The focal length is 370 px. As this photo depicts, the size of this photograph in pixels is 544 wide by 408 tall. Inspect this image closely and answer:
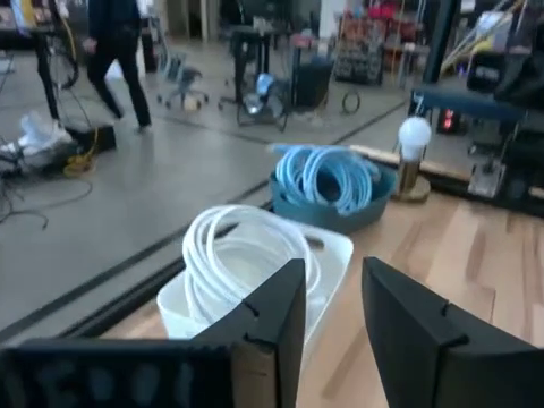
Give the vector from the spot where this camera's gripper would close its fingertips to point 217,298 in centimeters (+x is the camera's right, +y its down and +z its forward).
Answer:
(-6.5, 6.1, 21.0)

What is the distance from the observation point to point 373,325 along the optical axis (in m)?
0.09

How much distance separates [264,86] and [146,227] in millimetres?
2182

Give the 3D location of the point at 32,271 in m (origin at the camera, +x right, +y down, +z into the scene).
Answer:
(-1.097, 0.310, 1.754)

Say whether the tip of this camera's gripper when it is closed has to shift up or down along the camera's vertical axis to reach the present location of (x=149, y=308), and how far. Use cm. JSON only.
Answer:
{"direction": "down", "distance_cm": 9.3}

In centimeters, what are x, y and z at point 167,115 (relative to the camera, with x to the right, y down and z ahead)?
(-98.6, -84.2, 356.2)

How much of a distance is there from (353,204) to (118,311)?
34.9 cm

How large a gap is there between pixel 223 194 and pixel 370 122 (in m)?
1.71

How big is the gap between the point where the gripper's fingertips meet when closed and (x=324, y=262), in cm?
27.0

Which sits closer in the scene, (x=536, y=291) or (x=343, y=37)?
(x=536, y=291)

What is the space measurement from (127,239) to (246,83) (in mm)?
2396

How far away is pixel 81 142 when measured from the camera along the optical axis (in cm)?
296.6

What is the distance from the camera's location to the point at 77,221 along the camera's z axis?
210.0 cm

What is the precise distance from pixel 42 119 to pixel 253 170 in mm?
1702

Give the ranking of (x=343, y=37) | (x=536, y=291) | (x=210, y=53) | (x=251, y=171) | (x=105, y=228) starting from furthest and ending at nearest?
(x=210, y=53) > (x=343, y=37) > (x=251, y=171) > (x=105, y=228) > (x=536, y=291)

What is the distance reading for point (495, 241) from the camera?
1.528ft

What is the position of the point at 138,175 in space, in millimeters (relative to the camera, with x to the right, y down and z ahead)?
(-895, -195, 2552)

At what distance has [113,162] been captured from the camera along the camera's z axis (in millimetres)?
2729

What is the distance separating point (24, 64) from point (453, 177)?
3.85 metres

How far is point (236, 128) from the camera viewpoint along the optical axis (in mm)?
3268

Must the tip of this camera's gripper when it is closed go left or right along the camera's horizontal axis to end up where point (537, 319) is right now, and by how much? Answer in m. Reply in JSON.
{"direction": "right", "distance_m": 0.258}

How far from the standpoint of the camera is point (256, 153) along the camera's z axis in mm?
2817

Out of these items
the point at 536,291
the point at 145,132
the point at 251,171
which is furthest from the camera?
the point at 145,132

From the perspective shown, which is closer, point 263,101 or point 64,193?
point 64,193

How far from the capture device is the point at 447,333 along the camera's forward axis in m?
0.06

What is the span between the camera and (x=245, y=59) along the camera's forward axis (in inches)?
143.53

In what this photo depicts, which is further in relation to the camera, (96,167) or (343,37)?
(343,37)
